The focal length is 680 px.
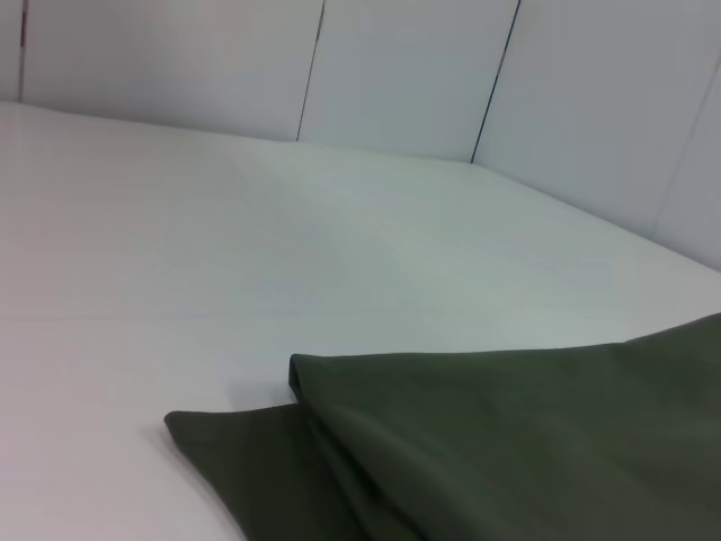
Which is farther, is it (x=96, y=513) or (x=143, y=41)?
(x=143, y=41)

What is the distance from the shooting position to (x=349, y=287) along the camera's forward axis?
55.9 centimetres

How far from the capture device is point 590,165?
1.111 metres

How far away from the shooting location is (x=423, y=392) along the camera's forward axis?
361 mm

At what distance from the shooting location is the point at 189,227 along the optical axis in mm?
610

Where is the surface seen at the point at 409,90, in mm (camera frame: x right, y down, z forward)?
(96, -313, 1166)

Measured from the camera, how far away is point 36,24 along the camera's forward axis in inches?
33.49

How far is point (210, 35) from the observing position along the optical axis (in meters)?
0.955

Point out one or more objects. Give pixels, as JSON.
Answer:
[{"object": "shirt", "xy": [507, 452]}]

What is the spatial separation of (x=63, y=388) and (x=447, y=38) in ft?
3.242

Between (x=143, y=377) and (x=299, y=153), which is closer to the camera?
(x=143, y=377)

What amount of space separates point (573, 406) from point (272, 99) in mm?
738

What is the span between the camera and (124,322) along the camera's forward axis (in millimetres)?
418

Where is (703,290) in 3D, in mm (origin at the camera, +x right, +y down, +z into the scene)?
(418, 18, 827)

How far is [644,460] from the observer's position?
403 mm

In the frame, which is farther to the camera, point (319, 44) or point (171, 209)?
point (319, 44)

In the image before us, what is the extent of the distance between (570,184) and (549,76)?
7.50 inches

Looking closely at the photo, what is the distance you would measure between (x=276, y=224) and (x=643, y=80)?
67.1 centimetres
